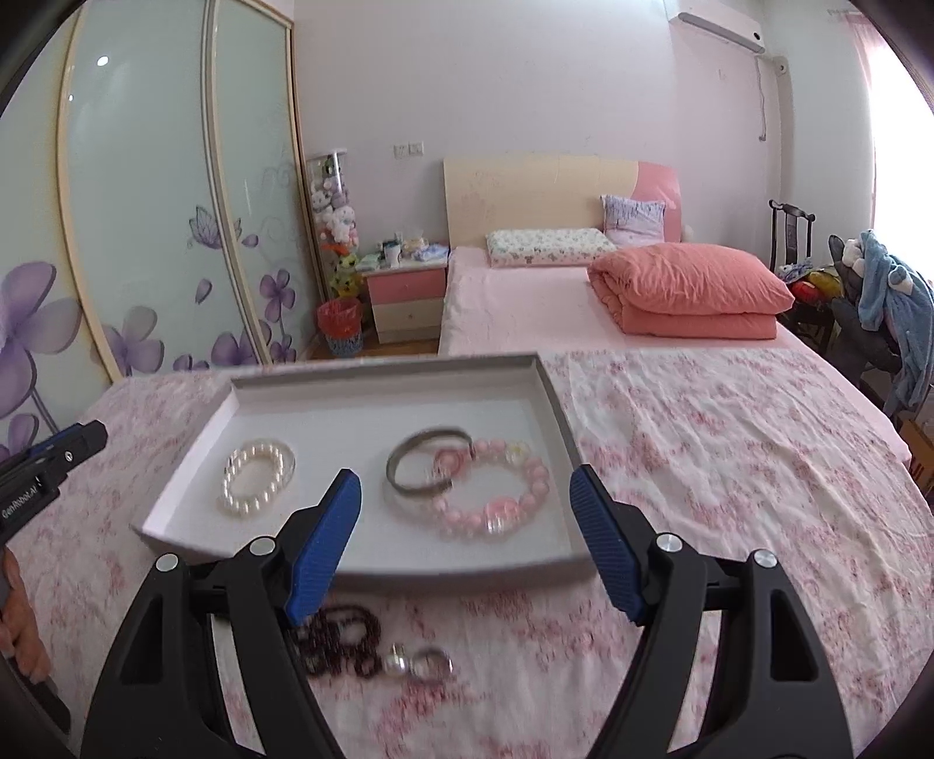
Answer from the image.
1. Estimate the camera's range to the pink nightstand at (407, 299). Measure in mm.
1917
